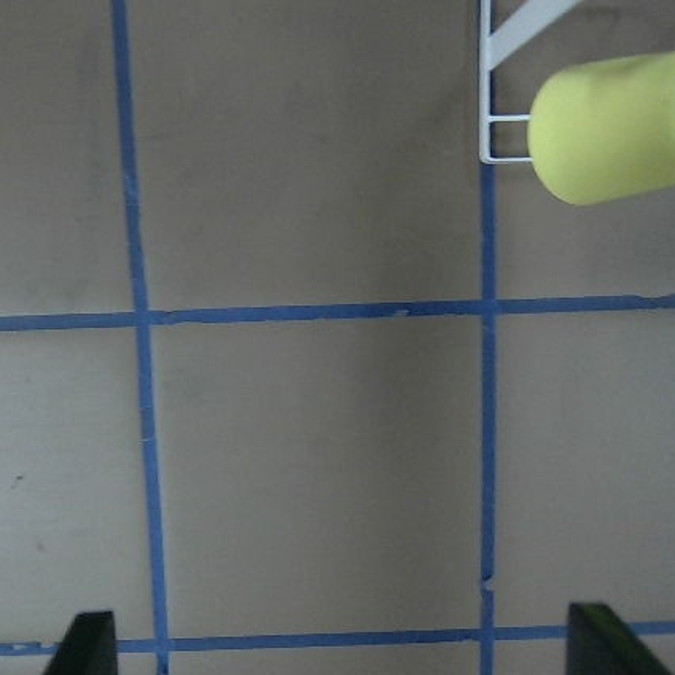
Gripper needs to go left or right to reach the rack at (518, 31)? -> Measured against the claw, the rack at (518, 31) lies right.
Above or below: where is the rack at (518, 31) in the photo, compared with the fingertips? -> In the photo, the rack at (518, 31) is above the fingertips.
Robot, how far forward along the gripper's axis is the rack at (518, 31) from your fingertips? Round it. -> Along the tool axis, the rack at (518, 31) sits beyond the tool tip by 0.28 meters.
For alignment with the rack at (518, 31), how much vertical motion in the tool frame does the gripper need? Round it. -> In the gripper frame, the vertical correction needed to align with the rack at (518, 31) is 0.21 meters up.
